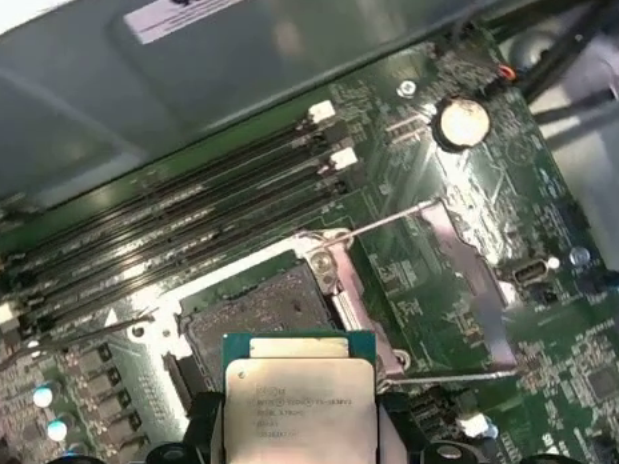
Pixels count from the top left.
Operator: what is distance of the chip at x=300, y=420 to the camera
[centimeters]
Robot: Close to 15.1 centimeters.
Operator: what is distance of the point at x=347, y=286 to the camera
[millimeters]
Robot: The camera is 218 millimeters from the point at x=347, y=286.
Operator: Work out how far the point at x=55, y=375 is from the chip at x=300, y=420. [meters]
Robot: I get 0.123 meters.
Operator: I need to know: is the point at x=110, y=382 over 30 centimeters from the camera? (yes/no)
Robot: no
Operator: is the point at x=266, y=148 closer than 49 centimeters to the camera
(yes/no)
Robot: yes
